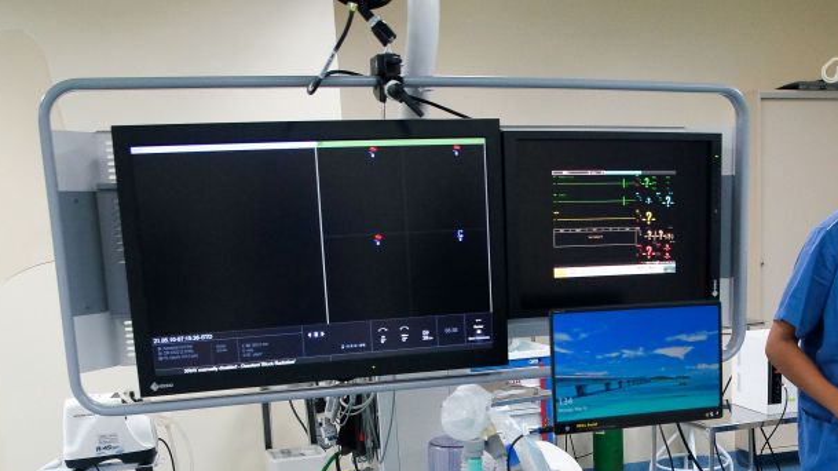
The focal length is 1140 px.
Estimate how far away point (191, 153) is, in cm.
181.3
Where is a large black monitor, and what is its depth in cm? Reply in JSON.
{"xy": [311, 249], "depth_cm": 187.1}
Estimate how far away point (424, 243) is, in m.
1.920
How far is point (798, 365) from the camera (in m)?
2.418
